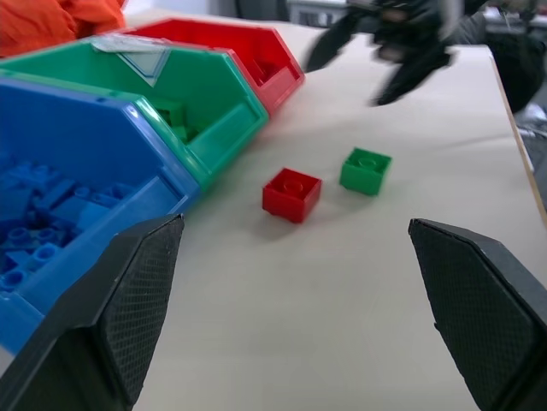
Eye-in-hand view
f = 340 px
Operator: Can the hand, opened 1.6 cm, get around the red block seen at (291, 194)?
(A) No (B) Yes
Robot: A
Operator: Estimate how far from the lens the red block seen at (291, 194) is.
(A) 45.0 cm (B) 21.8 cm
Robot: B
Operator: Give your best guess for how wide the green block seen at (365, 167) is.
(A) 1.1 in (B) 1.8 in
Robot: A
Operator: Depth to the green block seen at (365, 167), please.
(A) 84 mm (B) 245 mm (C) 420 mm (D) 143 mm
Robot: B
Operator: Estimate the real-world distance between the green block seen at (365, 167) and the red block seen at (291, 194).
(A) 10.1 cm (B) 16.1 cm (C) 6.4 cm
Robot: C
